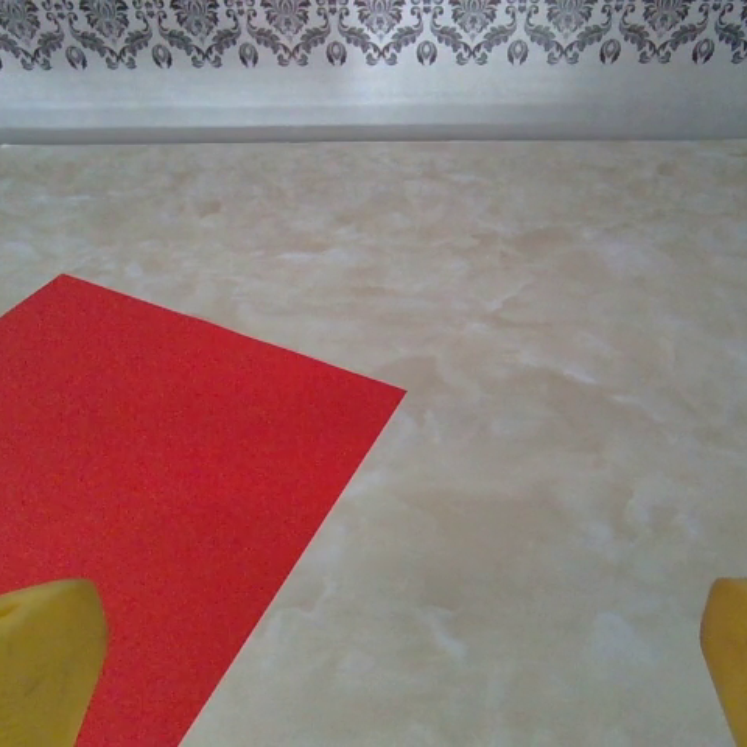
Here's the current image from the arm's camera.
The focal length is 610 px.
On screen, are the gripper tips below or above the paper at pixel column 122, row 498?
Below.
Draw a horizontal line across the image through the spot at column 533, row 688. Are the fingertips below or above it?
Above.
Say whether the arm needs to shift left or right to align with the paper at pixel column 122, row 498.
Left.
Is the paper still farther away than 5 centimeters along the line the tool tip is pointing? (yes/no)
Yes.
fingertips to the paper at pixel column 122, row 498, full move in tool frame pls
Left by 9.9 centimeters, down by 5.9 centimeters, forward by 10.7 centimeters.
